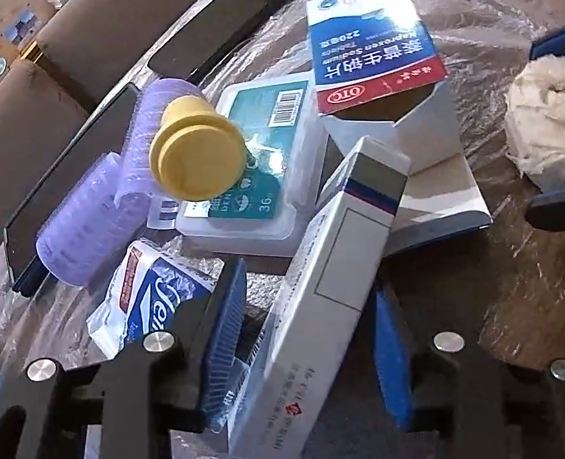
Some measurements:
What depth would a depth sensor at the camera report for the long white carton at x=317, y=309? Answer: 0.097 metres.
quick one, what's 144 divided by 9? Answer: 16
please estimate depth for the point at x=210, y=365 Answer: 0.083 metres.
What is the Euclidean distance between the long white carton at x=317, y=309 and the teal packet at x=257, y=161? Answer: 0.075 metres.
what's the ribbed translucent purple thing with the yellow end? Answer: A plastic tube or bottle with a yellow cap
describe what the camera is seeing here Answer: A gripper is around a long white carton, with a medicine box, a clear plastic case, purple plastic containers and a crumpled packet lying on a shiny dark surface.
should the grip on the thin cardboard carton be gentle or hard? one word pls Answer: Gentle
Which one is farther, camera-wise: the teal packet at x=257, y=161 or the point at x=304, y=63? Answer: The point at x=304, y=63.
